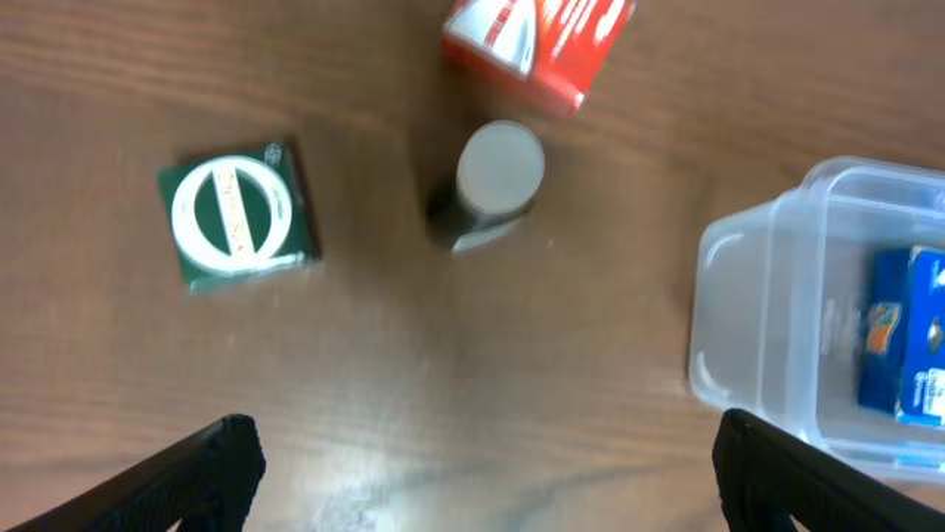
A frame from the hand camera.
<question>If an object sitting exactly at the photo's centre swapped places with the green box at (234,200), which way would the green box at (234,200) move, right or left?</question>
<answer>Right.</answer>
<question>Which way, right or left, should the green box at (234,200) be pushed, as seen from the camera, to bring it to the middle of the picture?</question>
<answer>Right.</answer>
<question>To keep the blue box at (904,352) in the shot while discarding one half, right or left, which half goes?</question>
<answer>Left.</answer>
